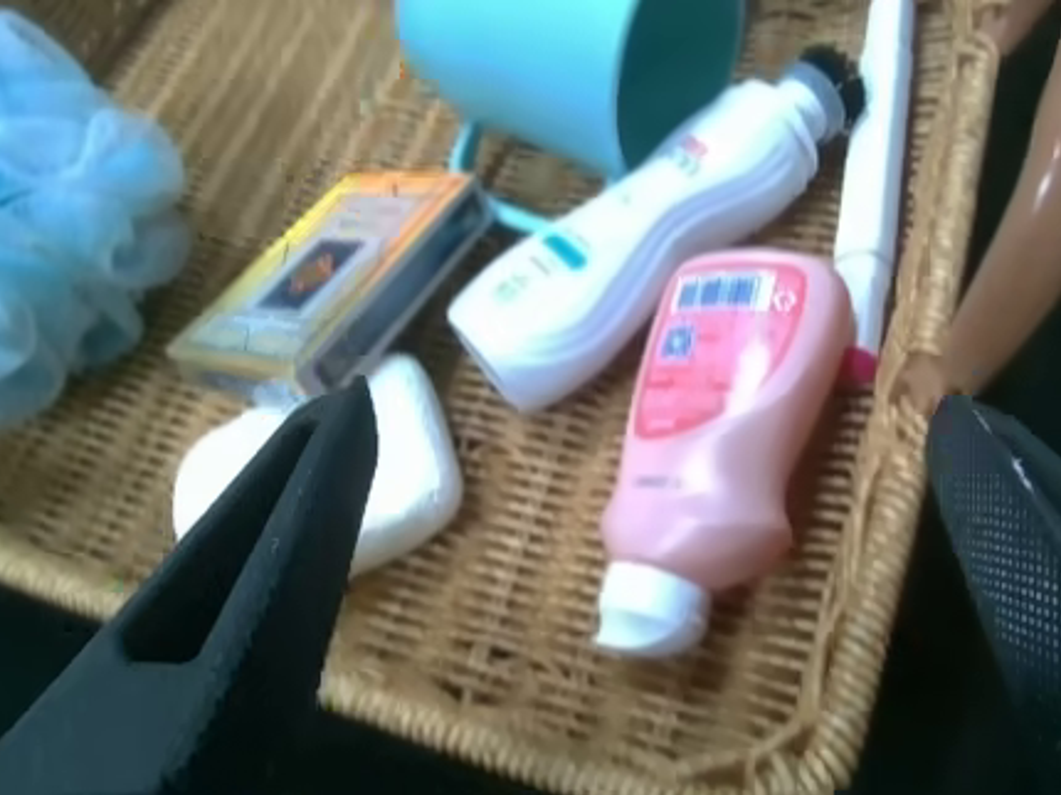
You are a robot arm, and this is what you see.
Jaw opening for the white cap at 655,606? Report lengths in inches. 1.0
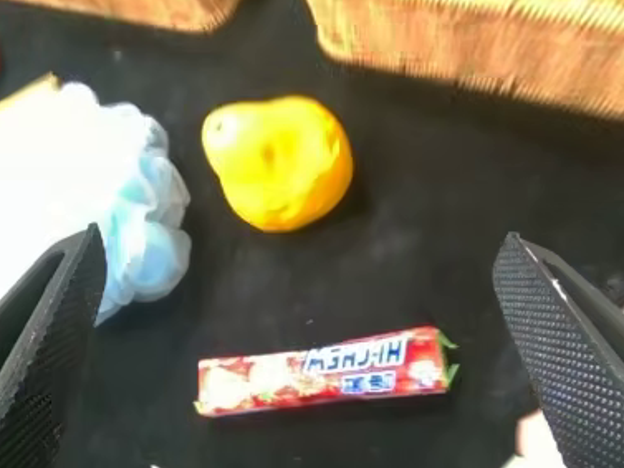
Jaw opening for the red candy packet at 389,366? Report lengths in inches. 1.0
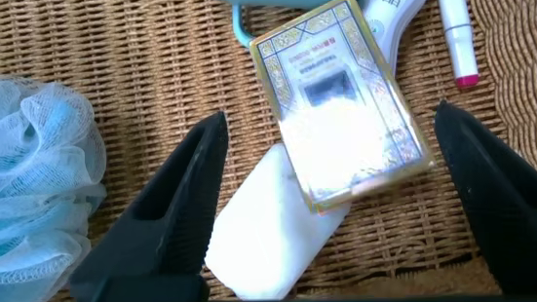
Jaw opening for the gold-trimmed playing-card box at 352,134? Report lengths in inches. 2.2
